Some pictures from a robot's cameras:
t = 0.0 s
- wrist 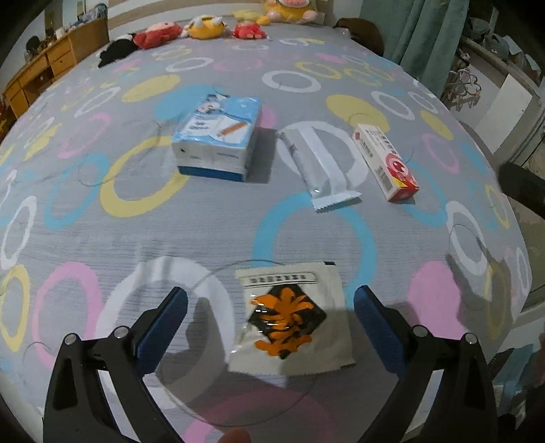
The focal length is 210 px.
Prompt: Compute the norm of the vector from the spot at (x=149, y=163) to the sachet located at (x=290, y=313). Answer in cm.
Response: approx 18.6 centimeters

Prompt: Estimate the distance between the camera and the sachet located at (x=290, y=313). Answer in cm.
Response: 11.4 centimeters.

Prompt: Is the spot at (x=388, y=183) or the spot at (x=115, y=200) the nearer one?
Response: The nearer one is the spot at (x=115, y=200).

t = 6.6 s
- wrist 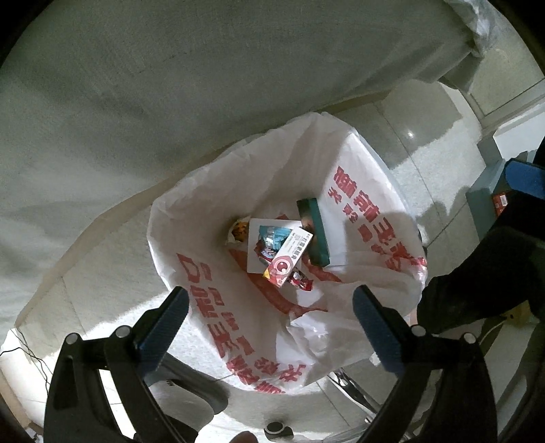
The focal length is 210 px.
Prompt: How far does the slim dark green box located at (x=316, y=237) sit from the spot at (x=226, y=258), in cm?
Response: Approximately 15.2 centimeters.

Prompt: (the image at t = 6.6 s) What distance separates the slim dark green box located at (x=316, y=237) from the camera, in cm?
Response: That's 33.9 centimeters.

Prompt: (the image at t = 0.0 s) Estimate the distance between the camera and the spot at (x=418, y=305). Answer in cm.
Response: Maybe 13.4 centimeters.

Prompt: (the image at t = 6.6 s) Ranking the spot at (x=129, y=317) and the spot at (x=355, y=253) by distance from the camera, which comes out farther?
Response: That would be the spot at (x=129, y=317).

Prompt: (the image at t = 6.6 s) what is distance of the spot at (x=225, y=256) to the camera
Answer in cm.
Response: About 33.1 centimeters.

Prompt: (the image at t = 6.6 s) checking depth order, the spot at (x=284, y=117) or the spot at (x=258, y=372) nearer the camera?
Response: The spot at (x=258, y=372) is closer.

